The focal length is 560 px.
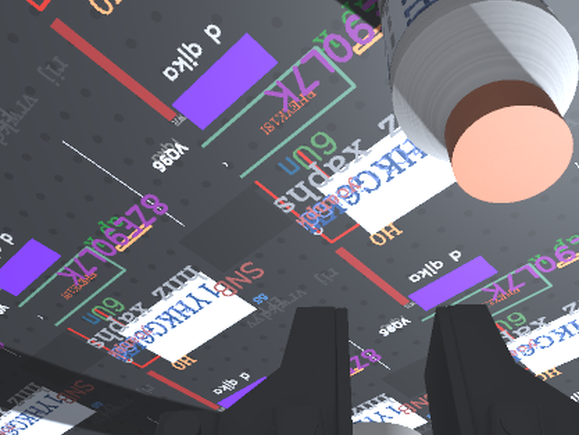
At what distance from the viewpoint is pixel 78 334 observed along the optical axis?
0.388 metres

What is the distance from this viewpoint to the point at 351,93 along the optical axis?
0.256m

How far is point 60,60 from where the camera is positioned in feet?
0.841

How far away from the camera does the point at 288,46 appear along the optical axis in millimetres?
243

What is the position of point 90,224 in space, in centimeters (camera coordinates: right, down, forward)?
(-10.9, 0.3, 32.2)

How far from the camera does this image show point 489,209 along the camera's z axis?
0.295 metres

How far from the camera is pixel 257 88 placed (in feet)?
0.846

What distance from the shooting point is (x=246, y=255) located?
330 mm

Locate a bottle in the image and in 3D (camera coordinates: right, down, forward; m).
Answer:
[476,64], at (0.049, -0.040, 0.143)

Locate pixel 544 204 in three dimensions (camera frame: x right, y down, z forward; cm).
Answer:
(13.6, -0.7, 29.0)

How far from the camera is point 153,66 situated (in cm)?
25.5
